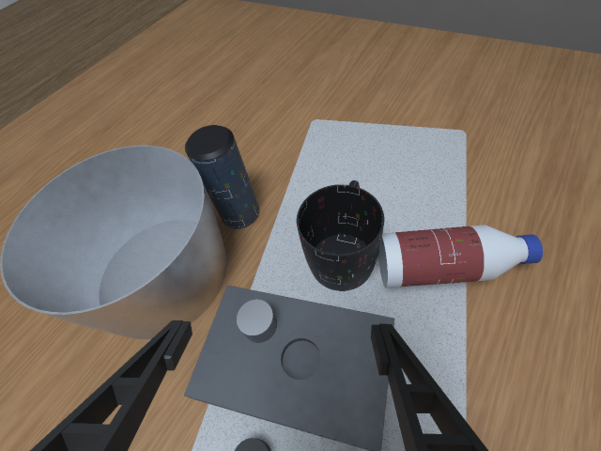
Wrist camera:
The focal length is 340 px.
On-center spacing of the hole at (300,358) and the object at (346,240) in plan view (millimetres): 124
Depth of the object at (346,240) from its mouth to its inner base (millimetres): 87
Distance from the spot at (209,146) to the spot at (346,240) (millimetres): 193
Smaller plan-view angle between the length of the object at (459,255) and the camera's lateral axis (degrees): 1
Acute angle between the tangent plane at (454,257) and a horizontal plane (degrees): 33
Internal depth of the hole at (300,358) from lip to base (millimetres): 9
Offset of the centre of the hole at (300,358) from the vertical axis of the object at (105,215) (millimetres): 211
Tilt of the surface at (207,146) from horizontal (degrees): 0
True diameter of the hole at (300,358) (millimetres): 38
